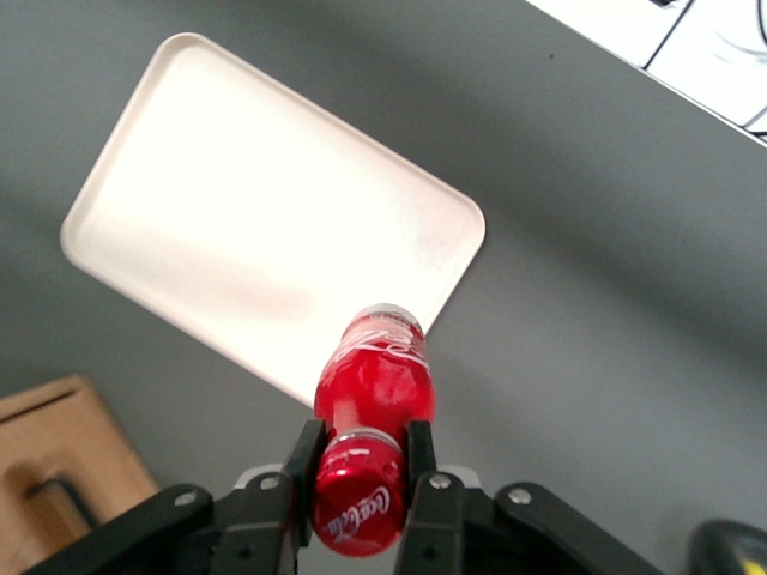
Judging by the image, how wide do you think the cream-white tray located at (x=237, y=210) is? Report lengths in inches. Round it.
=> 11 in.
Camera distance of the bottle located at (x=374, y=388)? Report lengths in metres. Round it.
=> 0.16 m.
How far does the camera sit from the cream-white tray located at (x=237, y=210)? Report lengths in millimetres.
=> 482 mm.
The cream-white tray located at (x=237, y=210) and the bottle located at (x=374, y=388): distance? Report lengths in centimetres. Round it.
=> 38 cm.
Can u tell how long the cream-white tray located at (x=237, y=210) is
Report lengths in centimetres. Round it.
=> 39 cm.
